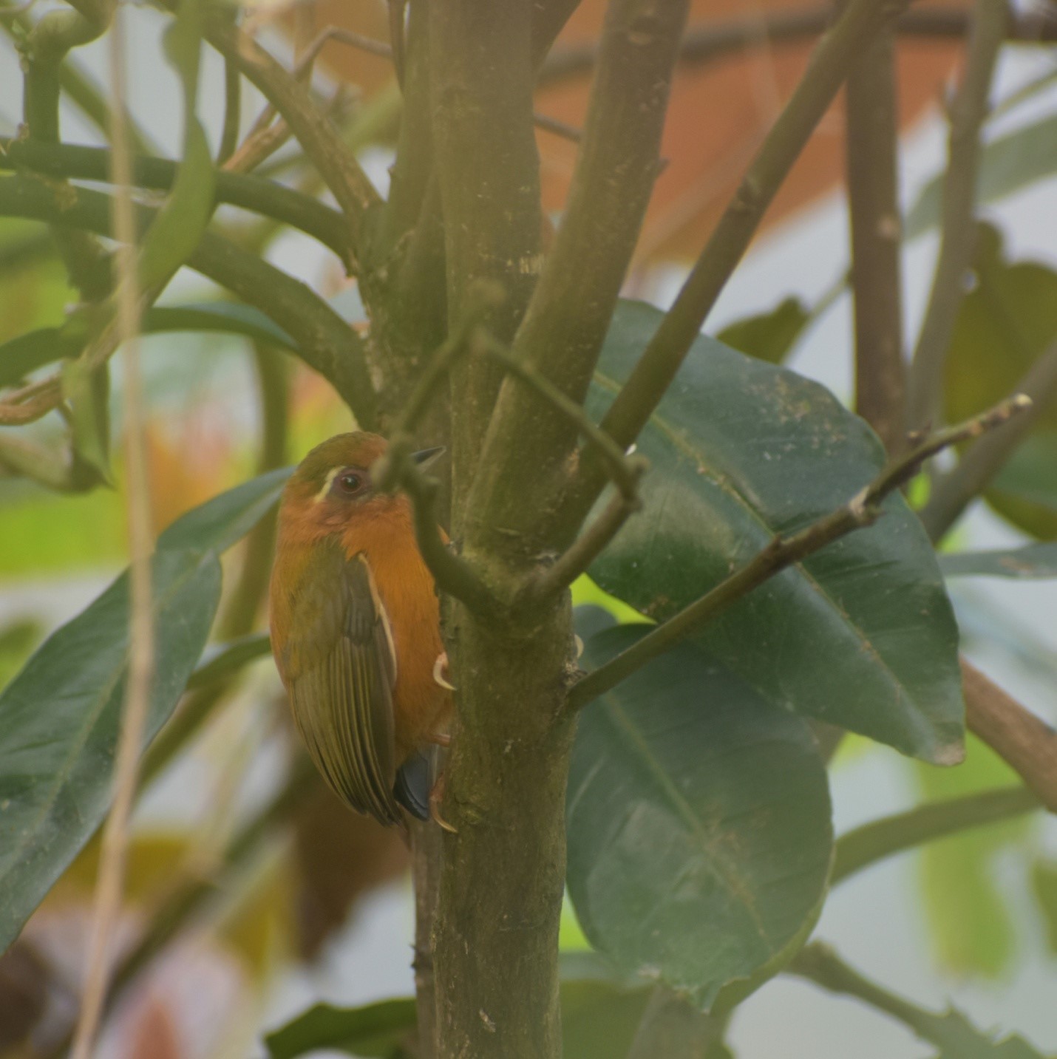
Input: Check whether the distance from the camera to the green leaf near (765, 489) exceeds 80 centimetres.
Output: No.
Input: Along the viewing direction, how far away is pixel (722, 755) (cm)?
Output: 37.9 centimetres from the camera.
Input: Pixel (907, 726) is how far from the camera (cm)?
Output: Its depth is about 33.8 centimetres.
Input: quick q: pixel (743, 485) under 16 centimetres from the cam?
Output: No.
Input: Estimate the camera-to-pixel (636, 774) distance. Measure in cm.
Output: The camera is 38.3 centimetres from pixel (636, 774).
